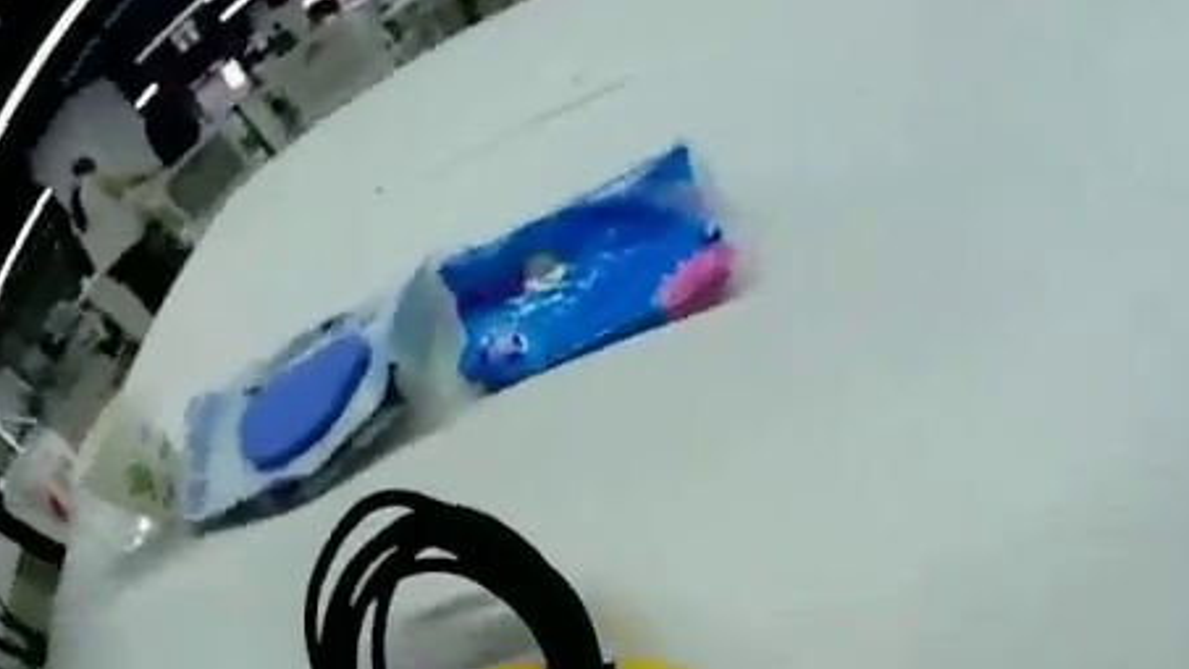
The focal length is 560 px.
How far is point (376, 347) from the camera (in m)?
0.296
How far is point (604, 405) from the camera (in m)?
0.213
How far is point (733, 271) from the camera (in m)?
0.222
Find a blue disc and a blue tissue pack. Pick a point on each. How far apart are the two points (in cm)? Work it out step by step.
Blue disc: at (305, 400), depth ≈ 29.5 cm
Blue tissue pack: at (631, 255), depth ≈ 24.5 cm
Gap across the image ≈ 18.9 cm
Depth gap = 29.5 - 24.5 = 5.0 cm
Total distance = sqrt(gap across the image^2 + depth gap^2) = sqrt(18.9^2 + 5.0^2) = 19.6 cm
